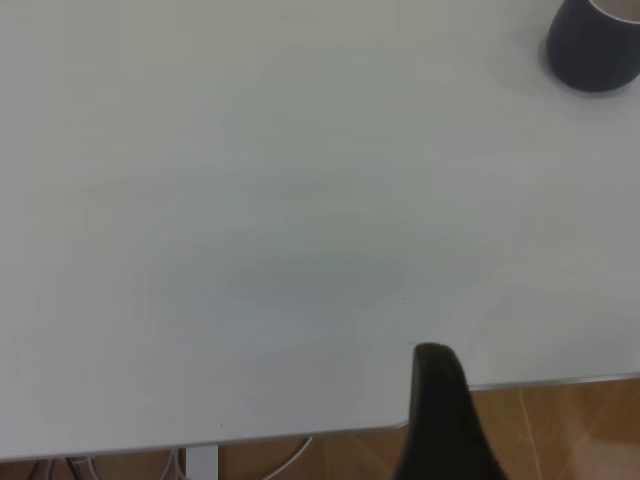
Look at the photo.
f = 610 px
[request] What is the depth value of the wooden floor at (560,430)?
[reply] about 139.5 cm
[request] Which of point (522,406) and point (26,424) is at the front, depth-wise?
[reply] point (26,424)
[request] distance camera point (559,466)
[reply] about 136.4 cm
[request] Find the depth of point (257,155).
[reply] about 49.1 cm
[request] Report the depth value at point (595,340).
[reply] about 42.9 cm
